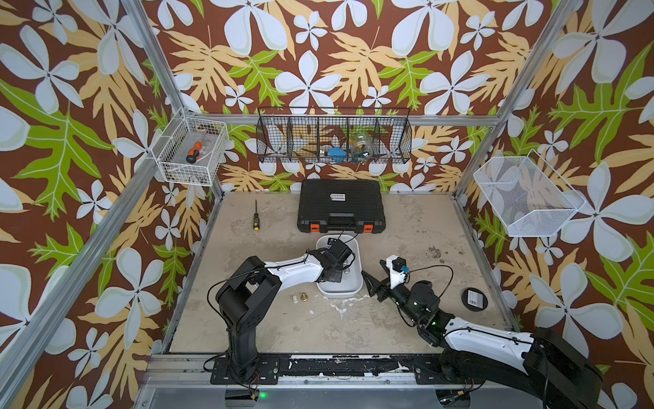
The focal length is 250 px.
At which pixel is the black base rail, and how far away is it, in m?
(425, 369), 0.727 m
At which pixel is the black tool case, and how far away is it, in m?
(331, 205), 1.104 m
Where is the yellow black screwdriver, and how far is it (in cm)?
(256, 217), 111.2 cm
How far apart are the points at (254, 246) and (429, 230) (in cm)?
75.9
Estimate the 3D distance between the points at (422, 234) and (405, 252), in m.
0.136
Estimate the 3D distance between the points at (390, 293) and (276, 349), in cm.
40.8
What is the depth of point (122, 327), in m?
0.668
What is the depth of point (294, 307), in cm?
88.4
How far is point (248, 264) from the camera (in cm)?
51.6
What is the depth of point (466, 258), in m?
1.018
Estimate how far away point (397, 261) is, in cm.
68.0
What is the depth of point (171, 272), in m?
0.894
